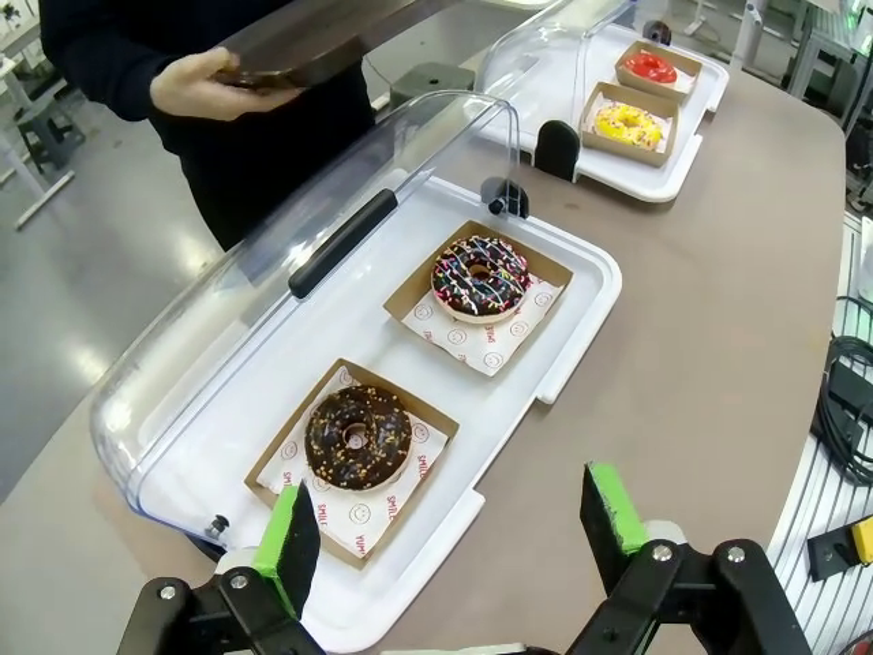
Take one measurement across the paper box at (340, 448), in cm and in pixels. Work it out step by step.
Actual span ≈ 13.1 cm
Opposite edges: (293, 414), (413, 501)
Span in the image = √((413 − 293)² + (501 − 414)²) = 148 px
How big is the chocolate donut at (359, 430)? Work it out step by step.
Actual span ≈ 8.8 cm
Opposite edges: (358, 386), (358, 490)
Span in the image = 490 − 386 = 104 px
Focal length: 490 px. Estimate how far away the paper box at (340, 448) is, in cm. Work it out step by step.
Distance from the camera = focal length × actual span ÷ span in the image = 490 × 13.1 ÷ 148 = 43.4 cm
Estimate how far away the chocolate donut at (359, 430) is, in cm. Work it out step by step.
Distance from the camera = focal length × actual span ÷ span in the image = 490 × 8.8 ÷ 104 = 41.5 cm
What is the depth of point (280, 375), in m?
0.471
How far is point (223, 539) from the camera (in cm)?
36.1
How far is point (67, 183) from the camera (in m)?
2.245
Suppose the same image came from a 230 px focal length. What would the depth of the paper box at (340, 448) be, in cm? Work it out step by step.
Distance from the camera = focal length × actual span ÷ span in the image = 230 × 13.1 ÷ 148 = 20.4 cm
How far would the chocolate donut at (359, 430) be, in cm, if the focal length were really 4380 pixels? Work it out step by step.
Distance from the camera = focal length × actual span ÷ span in the image = 4380 × 8.8 ÷ 104 = 370.6 cm
